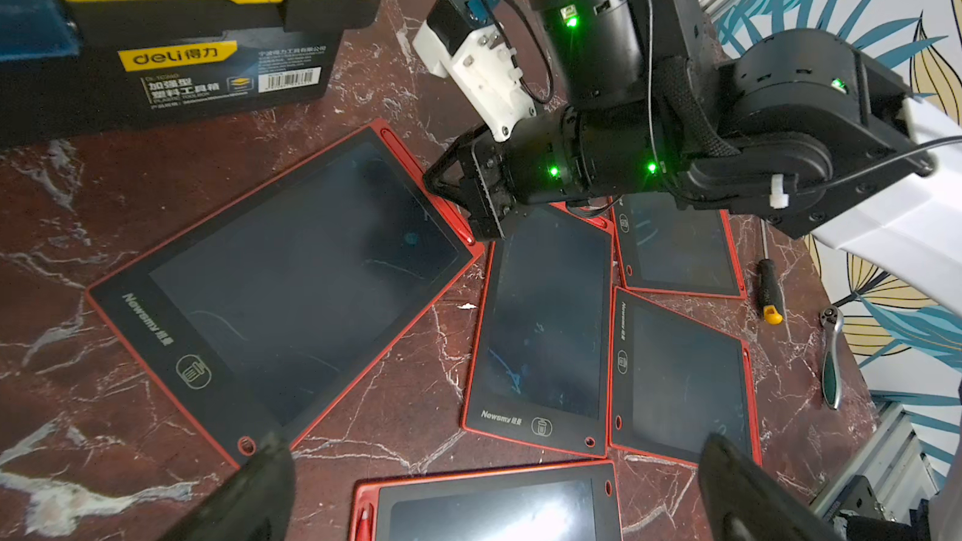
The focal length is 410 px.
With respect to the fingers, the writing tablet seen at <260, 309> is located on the left.
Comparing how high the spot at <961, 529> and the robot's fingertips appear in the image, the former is lower.
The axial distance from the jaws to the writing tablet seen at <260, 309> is 15.2 cm.
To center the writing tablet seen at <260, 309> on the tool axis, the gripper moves 15.4 cm to the left and 8.2 cm down.
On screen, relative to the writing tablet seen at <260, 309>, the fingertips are lower.
